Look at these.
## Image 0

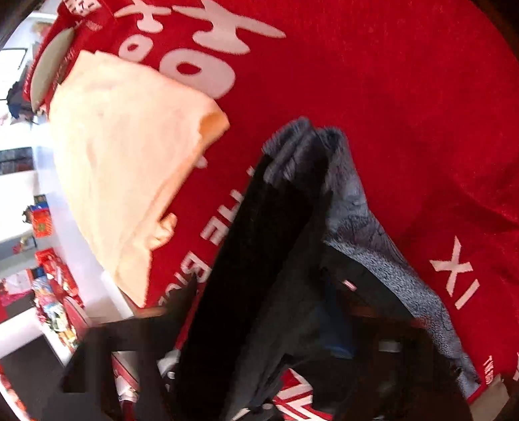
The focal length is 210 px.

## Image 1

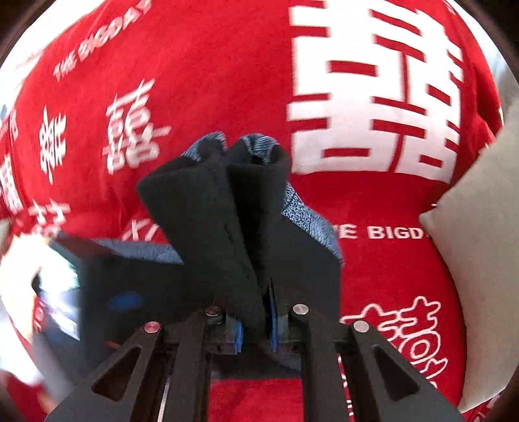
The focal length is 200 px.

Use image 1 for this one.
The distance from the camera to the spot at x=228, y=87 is 21.7 cm.
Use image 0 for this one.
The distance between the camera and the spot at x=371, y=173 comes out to 18.5 cm.
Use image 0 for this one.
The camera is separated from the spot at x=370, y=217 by 17.4 cm.
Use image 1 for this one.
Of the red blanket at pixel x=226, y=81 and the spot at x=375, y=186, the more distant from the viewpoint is the spot at x=375, y=186.
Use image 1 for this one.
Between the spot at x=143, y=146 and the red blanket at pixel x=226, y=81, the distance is 16.4 cm.
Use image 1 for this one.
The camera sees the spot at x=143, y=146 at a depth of 26.9 cm.
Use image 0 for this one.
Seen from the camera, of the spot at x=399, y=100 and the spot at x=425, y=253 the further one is the spot at x=425, y=253.
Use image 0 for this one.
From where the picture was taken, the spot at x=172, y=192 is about 21.8 cm away.
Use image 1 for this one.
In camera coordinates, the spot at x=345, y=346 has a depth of 6.2 cm.
